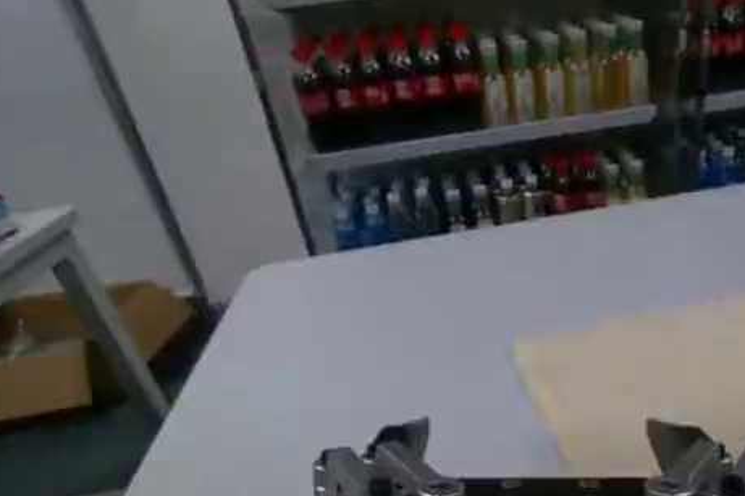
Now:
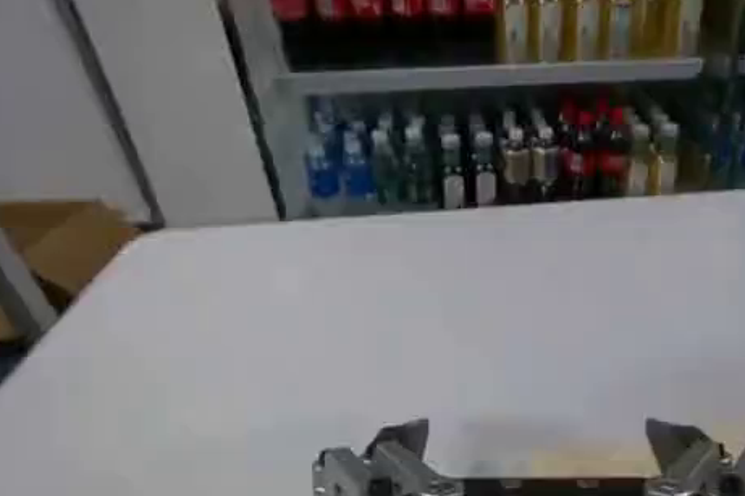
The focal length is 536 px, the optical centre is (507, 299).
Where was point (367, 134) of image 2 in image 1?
[383, 197]
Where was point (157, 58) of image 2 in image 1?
[199, 156]
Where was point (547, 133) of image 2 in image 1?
[532, 179]
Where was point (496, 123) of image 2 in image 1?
[490, 177]
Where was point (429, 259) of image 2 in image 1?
[447, 261]
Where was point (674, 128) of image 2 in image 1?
[640, 163]
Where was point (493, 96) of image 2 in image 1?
[485, 155]
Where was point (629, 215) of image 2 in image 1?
[580, 222]
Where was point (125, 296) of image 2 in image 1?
[256, 302]
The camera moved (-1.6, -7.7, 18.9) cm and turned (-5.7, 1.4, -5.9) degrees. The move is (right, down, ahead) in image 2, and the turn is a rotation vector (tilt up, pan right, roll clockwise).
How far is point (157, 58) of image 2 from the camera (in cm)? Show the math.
In image 1: (199, 156)
Lens distortion: small
With the camera's turn undone = (199, 156) rotated by (5.7, -1.4, 5.9) degrees = (190, 61)
Disparity in x = 190 - 157 = 33 px
Pixels from centre = 190 - 507 = -317 px
Depth = (focal length × move right - pixels from centre × move ahead) / disparity = (536 × (-1.6) - (-317) × 18.9) / 33 = (-857.6 - (-5991.3)) / 33 = 5133.7 / 33 = 155.6 cm
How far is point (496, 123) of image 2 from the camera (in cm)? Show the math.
In image 1: (490, 177)
Lens distortion: small
With the camera's turn undone = (490, 177) rotated by (5.7, -1.4, 5.9) degrees = (492, 118)
Disparity in y = 118 - 123 = -5 px, too small to triangulate
Depth ≈ 127.3 cm
